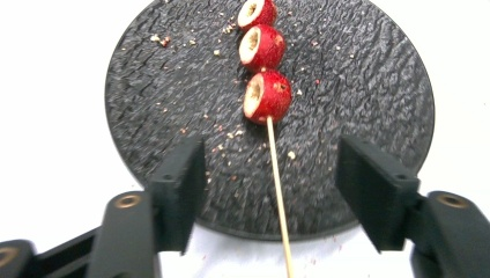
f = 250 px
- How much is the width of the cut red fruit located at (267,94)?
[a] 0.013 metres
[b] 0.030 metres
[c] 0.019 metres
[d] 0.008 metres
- [b]
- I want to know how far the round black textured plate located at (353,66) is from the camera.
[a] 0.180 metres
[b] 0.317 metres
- [a]
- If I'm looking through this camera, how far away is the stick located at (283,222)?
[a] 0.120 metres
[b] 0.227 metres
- [a]
